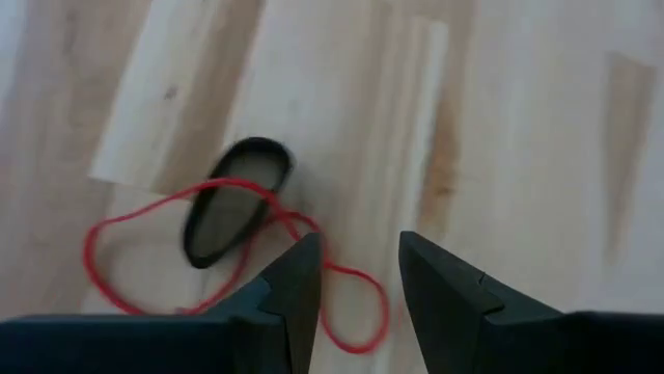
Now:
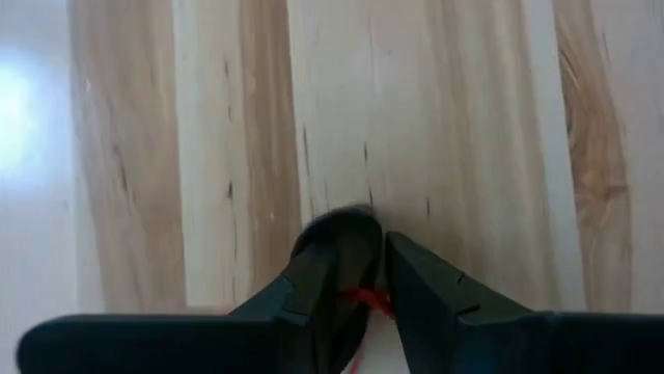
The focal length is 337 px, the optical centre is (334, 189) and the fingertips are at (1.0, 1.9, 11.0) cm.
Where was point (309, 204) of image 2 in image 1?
[235, 128]
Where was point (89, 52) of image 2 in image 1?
out of view
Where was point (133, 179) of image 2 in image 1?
[79, 47]
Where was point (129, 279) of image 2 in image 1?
[35, 134]
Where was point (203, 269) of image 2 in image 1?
[119, 148]
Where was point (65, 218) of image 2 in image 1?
out of view
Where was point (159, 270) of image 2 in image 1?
[73, 136]
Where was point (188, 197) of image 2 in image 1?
[129, 84]
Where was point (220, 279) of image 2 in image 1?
[132, 160]
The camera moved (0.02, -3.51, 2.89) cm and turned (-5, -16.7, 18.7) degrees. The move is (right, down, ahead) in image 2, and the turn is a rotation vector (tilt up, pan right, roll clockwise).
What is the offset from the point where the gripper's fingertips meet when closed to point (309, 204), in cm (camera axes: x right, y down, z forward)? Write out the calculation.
Same point in image 1: (235, 128)
Lens distortion: small
With the camera's turn undone = (235, 128) rotated by (5, 16.7, -18.7) degrees = (315, 120)
Shift in y = 120 − 204 = -84 px
Pixels from centre = 120 − 189 = -69 px
Depth = (focal length × move down − pixels from centre × move ahead) ÷ shift = (337 × (-3.51) − (-69) × 2.89) ÷ (-84) = (-1182.87 − (-199.41)) ÷ (-84) = -983.46 ÷ (-84) = 11.7 cm
Right of the camera = (x − centre x) × depth ÷ focal length = (309 − 334) × 11.7 ÷ 337 = -0.9 cm
Down from the camera = (y − centre y) × depth ÷ focal length = (204 − 189) × 11.7 ÷ 337 = 0.5 cm
Offset = (right, down, depth) − fingertips = (-0.9, 0.5, 11.7) − (1.0, 1.9, 11.0) = (-1.9, -1.4, 0.7) cm
If I closed now, would that point be between the fingertips? maybe
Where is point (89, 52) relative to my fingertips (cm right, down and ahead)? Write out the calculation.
Same point in image 1: out of view, so can't triangulate
Depth ≈ 12.8 cm
Right of the camera = (x − centre x) × depth ÷ focal length = (89 − 334) × 12.8 ÷ 337 = -9.3 cm
Down from the camera = (y − centre y) × depth ÷ focal length = (52 − 189) × 12.8 ÷ 337 = -5.2 cm
Offset = (right, down, depth) − fingertips = (-9.3, -5.2, 12.8) − (1.0, 1.9, 11.0) = (-10.3, -7.1, 1.8) cm
If I closed now, would that point be between the fingertips? no
